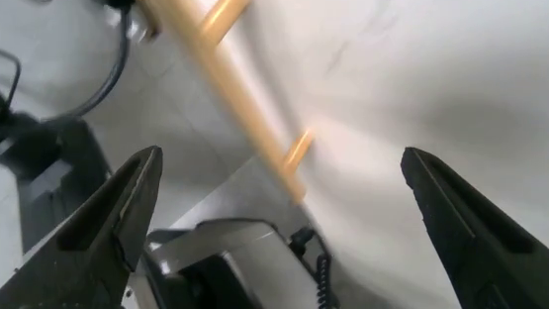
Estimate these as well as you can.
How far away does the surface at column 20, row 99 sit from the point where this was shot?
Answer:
57.1 cm
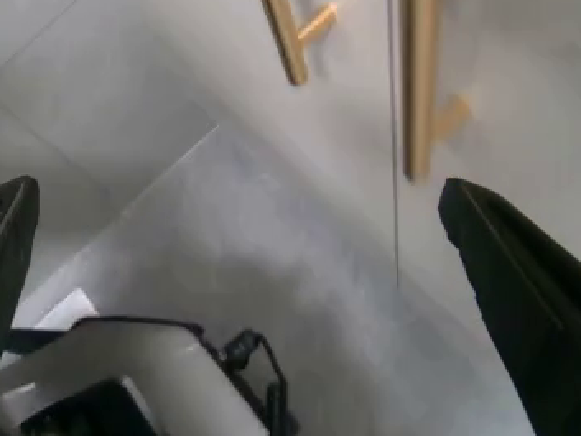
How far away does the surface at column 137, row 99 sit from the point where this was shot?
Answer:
80.6 cm
